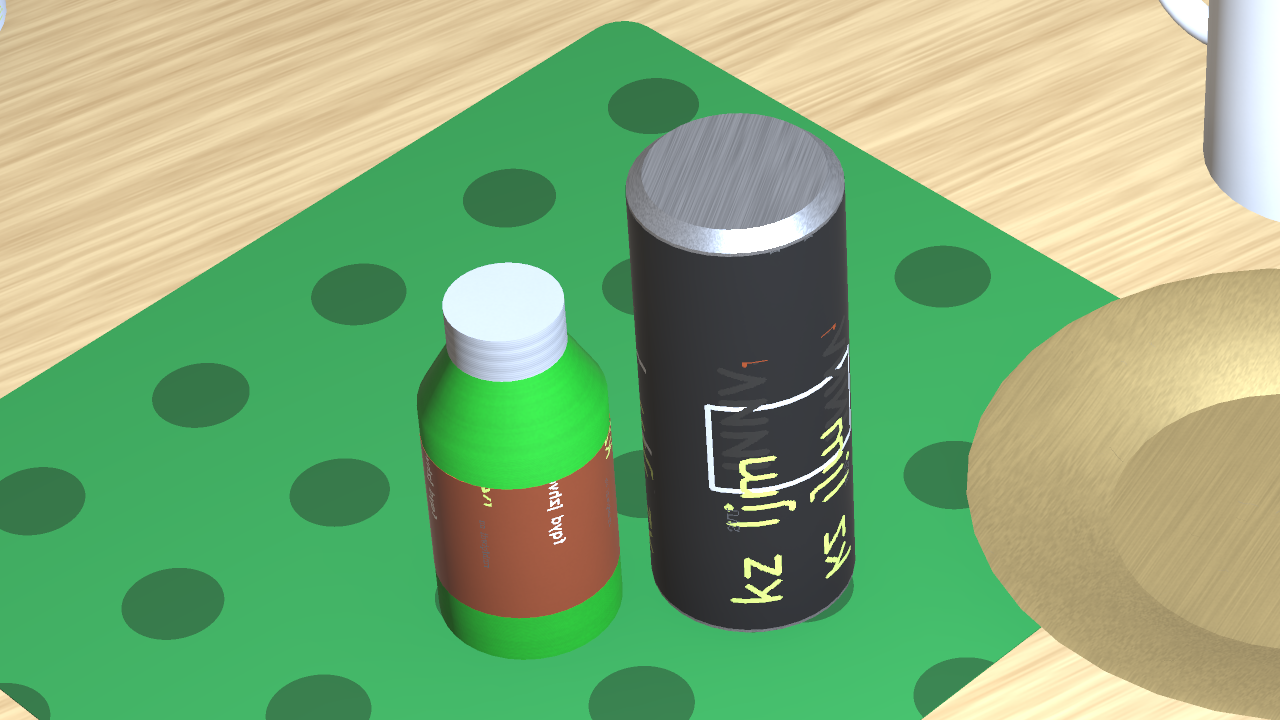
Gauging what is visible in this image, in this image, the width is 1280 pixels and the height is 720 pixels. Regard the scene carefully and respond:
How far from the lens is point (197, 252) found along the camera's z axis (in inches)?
49.87

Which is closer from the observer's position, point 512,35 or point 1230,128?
point 1230,128

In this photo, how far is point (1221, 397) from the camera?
119.0 centimetres

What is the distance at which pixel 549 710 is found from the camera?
1.121 metres

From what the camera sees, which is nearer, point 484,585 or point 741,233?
point 741,233

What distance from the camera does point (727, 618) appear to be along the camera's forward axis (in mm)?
1130

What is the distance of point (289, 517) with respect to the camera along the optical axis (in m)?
1.180

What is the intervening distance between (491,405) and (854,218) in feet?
0.680

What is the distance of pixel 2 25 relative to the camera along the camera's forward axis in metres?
1.344

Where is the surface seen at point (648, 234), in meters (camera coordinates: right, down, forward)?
(0.002, -0.030, 1.059)

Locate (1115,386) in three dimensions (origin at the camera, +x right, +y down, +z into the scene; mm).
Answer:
(127, 7, 1186)

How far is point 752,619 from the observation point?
1.129 meters

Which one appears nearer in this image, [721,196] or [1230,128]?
[721,196]

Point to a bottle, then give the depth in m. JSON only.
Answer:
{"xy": [519, 470], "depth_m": 1.092}

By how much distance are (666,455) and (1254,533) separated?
161 mm

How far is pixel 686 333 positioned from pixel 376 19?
0.307 meters

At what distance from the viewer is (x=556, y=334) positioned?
1084 millimetres

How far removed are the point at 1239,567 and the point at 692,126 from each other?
7.46 inches
